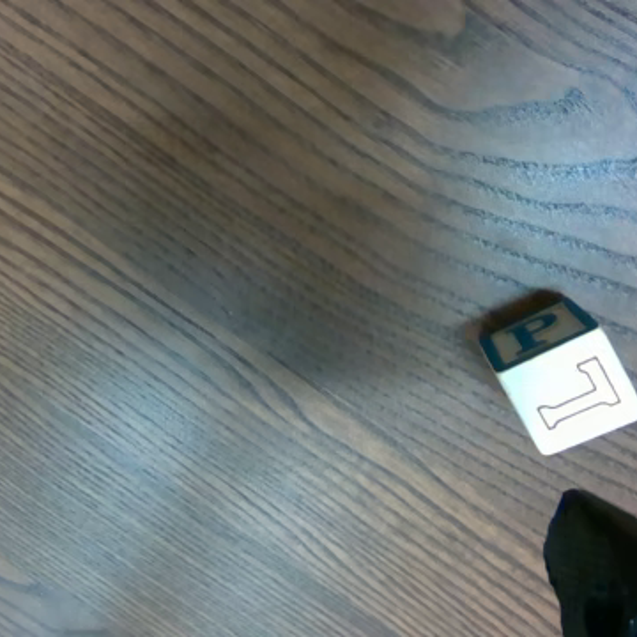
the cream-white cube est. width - 2.9 cm
